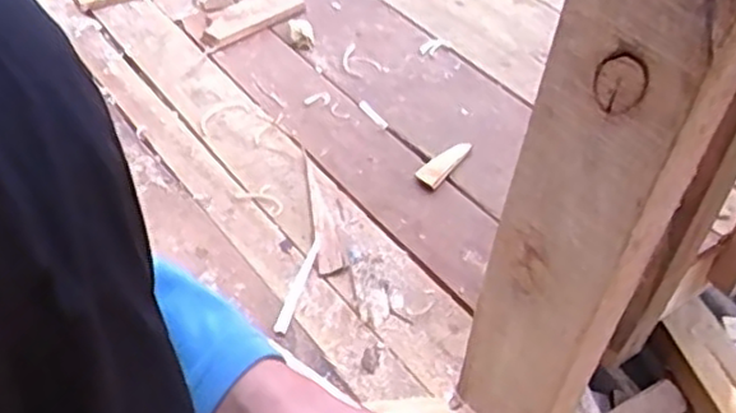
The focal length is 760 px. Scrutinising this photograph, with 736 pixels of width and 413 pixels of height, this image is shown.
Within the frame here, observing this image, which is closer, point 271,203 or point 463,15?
point 271,203

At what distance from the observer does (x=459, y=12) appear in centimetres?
123.1

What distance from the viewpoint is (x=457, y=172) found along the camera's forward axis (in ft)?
2.955

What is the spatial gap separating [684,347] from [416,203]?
501 millimetres

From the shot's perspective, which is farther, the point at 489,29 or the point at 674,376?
the point at 489,29

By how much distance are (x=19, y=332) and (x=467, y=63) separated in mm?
986

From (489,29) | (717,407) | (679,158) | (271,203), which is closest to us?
(679,158)

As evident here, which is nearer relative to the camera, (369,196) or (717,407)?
(369,196)

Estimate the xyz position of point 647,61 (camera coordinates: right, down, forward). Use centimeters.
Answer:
(13.9, -7.2, 38.3)

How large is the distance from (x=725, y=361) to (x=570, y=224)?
0.732 meters

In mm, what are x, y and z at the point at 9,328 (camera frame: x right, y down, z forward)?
(-78, 27, 165)

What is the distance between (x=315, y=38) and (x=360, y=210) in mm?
369

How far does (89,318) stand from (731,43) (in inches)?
12.21

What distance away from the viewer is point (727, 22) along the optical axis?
347 millimetres

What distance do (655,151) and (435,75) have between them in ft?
2.286

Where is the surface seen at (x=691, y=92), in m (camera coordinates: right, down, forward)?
(0.156, -0.055, 0.369)

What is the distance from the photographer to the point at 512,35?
116.5 cm

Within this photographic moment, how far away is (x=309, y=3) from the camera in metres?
1.219

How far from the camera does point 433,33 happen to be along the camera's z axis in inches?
45.93

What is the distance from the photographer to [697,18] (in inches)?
13.99

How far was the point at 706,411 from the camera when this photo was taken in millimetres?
1031

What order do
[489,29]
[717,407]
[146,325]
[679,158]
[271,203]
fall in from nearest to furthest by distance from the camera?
1. [146,325]
2. [679,158]
3. [271,203]
4. [717,407]
5. [489,29]

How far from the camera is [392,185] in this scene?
86.7 centimetres
